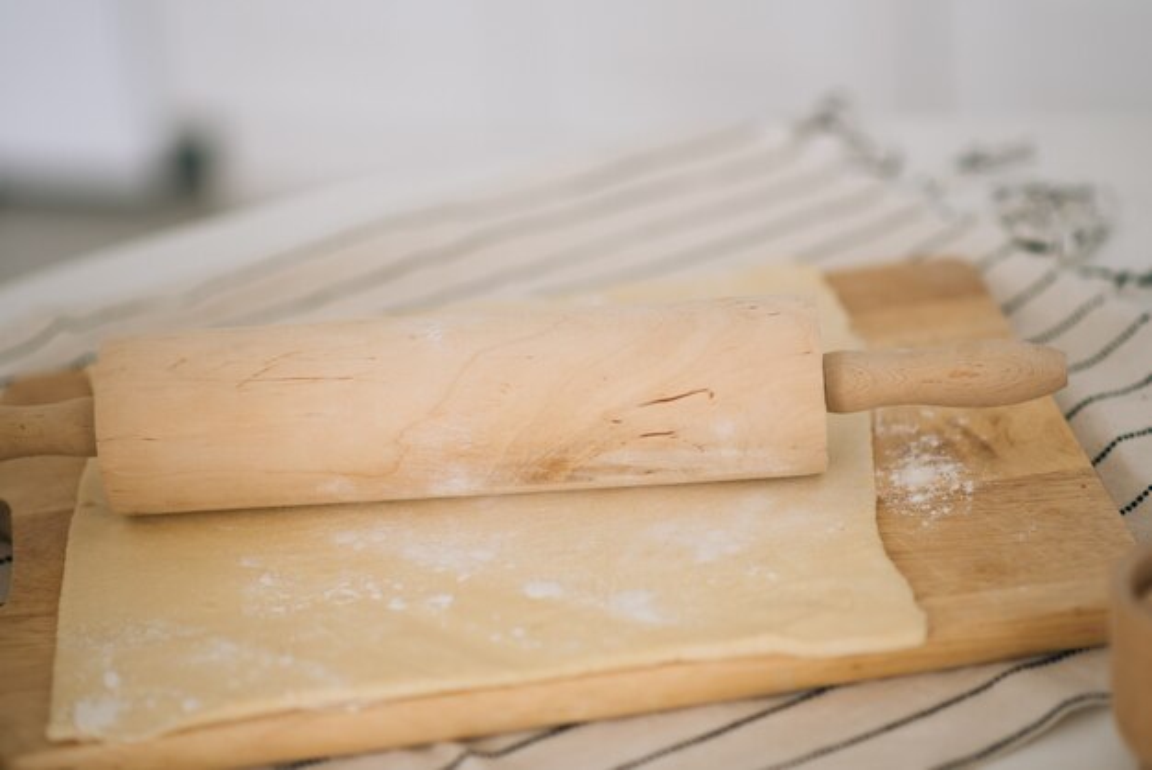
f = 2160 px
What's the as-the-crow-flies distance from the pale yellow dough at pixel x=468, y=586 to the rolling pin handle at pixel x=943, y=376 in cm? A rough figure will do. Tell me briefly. Straight line: 18 centimetres.
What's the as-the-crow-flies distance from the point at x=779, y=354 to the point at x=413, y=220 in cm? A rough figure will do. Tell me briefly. Straight line: 32 centimetres.
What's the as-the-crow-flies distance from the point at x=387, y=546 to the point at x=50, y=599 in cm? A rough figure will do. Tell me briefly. Straight line: 12 centimetres.
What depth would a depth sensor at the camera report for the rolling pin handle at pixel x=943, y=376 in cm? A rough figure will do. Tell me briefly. Estimated at 75 centimetres.
